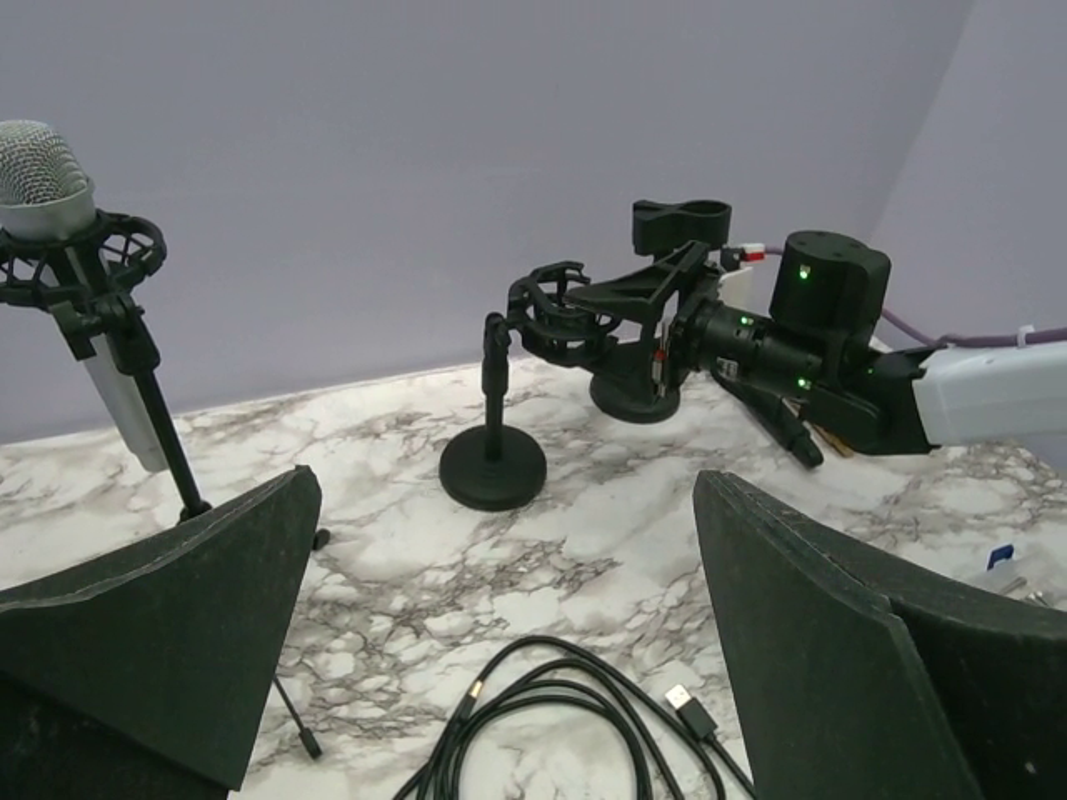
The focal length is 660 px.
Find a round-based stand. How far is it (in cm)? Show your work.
Location: (479, 482)
Edges: (439, 468), (546, 468)
Apparent size = 546 - 439 = 107 px
True size ~ 10.7 cm
Distance from the camera = focal length * true size / apparent size = 660 * 10.7 / 107 = 66.0 cm
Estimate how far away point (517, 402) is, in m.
0.77
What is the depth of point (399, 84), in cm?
60.2
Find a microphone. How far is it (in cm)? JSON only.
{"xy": [45, 190], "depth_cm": 32.7}
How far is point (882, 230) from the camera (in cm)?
95.7
